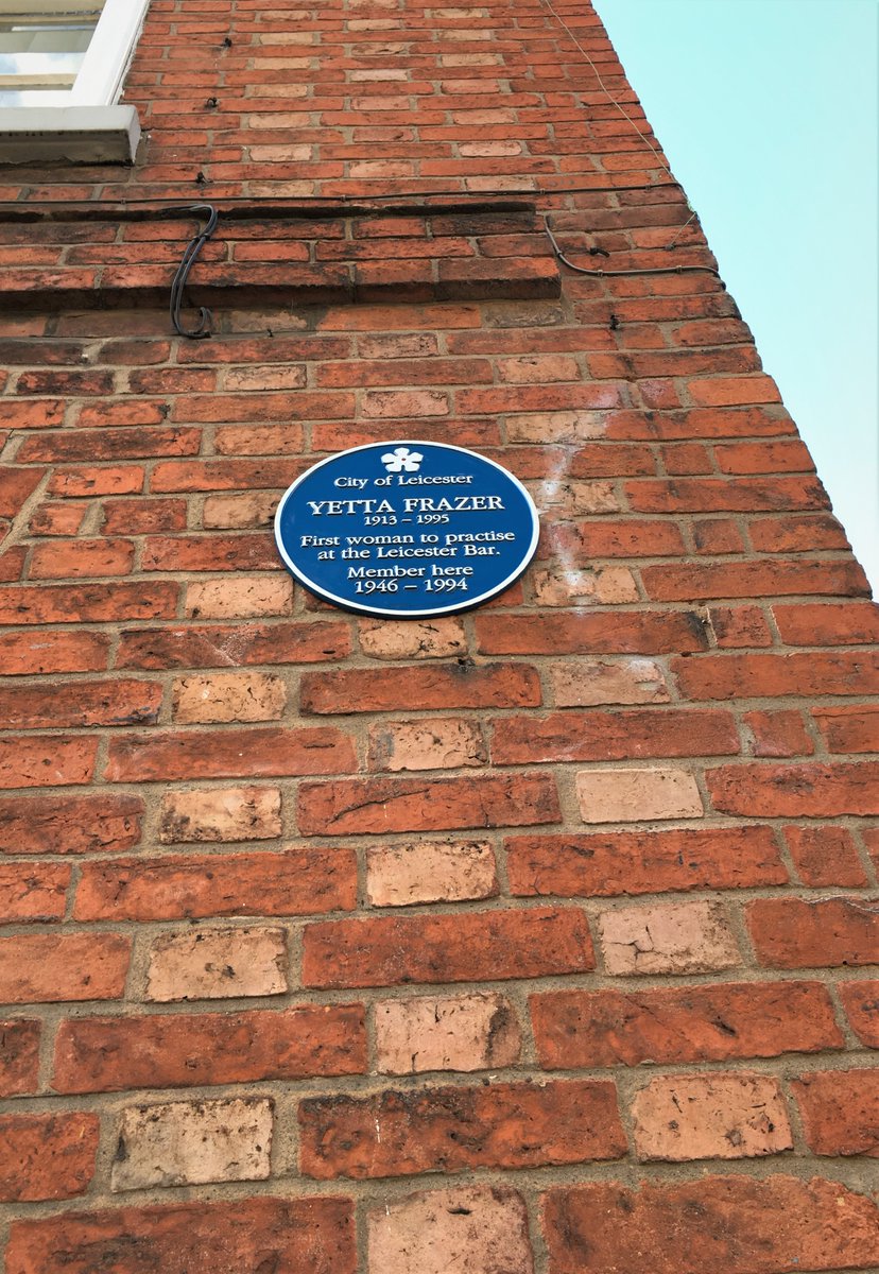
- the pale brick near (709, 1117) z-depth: 94.4 cm
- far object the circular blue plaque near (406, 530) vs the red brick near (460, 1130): The circular blue plaque
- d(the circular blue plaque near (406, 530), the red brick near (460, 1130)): 55.9 cm
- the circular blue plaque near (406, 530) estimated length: 25.5 cm
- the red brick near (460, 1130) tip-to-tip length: 23.2 cm
